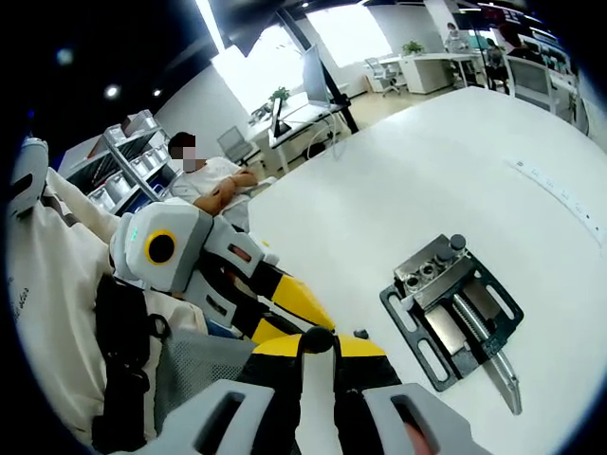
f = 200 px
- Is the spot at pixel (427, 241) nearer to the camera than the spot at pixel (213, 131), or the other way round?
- Closer: the spot at pixel (427, 241)
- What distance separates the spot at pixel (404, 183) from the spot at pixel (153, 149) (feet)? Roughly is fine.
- Roughly 10 ft in a straight line.
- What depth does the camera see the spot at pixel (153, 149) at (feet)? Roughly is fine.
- 6 ft, roughly.
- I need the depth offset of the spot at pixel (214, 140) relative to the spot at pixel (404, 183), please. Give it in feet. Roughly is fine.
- 9 ft.
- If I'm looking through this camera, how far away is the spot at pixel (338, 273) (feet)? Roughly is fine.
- Approximately 1 ft.
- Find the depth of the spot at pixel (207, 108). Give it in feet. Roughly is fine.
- Close to 9 ft.
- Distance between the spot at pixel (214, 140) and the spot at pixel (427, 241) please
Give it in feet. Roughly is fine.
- Roughly 13 ft in a straight line.
